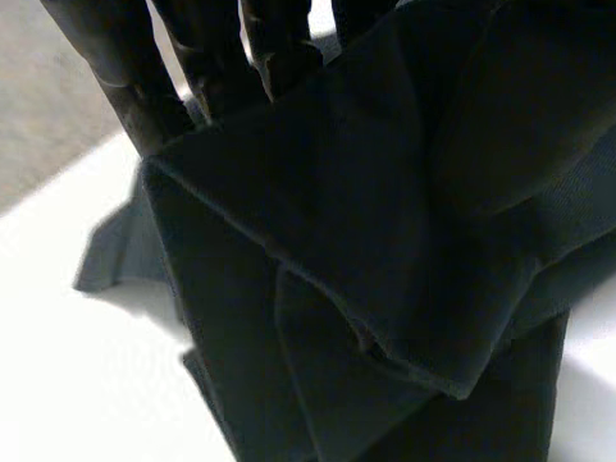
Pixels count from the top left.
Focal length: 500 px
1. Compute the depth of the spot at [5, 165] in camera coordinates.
Roughly 63.4 cm from the viewpoint.
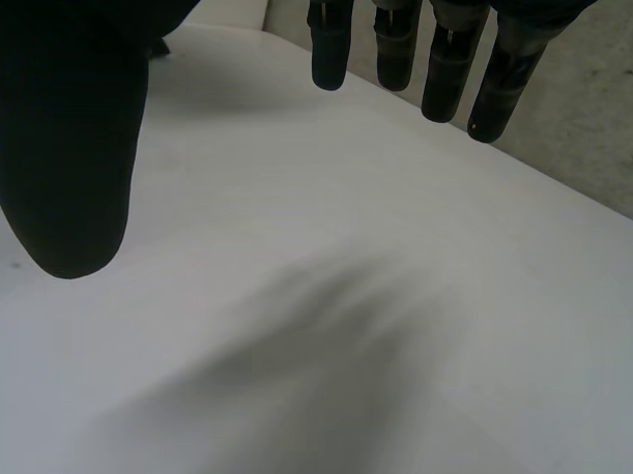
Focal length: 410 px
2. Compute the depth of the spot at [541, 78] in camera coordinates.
Roughly 61.6 cm from the viewpoint.
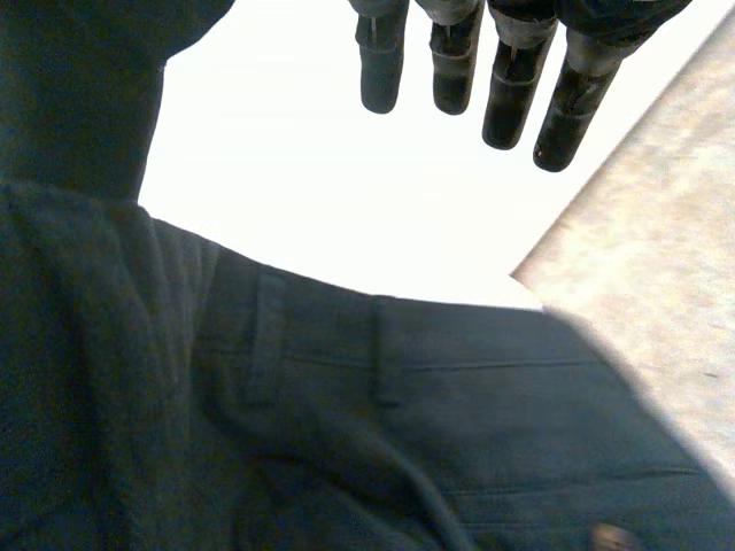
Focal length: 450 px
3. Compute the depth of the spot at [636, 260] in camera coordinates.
Roughly 71.2 cm from the viewpoint.
